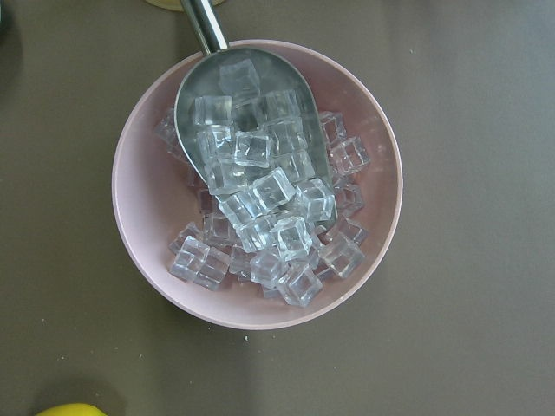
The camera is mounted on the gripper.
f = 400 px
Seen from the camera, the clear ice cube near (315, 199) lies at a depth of 278 millimetres.
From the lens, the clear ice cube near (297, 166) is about 281 millimetres away.
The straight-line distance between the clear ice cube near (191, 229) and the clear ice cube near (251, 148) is 90 millimetres.
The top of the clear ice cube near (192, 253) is 74 millimetres above the tabletop.
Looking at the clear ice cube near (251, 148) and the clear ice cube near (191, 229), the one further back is the clear ice cube near (191, 229).
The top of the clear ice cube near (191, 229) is 56 millimetres above the tabletop.
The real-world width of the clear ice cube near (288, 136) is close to 22 millimetres.
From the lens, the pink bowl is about 312 millimetres away.
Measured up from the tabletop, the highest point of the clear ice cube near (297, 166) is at 89 millimetres.
